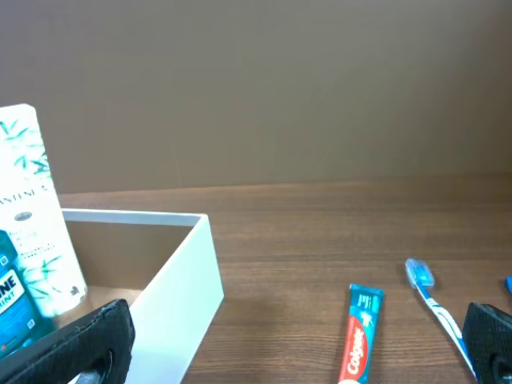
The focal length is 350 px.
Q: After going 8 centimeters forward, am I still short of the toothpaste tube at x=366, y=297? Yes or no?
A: Yes.
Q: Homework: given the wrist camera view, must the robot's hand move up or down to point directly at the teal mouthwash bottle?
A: down
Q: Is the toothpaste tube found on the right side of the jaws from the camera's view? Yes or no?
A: Yes.
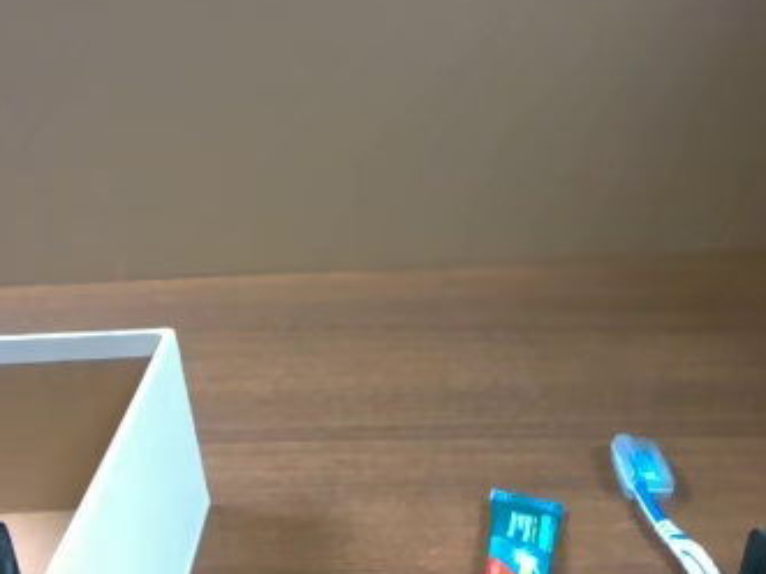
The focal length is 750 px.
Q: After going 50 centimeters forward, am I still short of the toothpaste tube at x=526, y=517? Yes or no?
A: No.
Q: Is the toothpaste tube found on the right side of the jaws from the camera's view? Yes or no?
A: Yes.
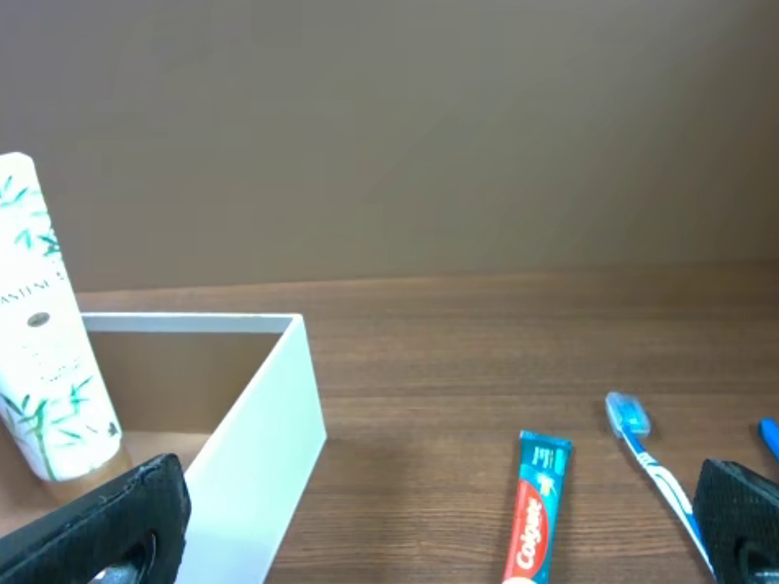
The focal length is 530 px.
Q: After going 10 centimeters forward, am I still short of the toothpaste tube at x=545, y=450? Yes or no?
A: Yes.
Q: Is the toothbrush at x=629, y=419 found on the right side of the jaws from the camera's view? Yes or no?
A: Yes.
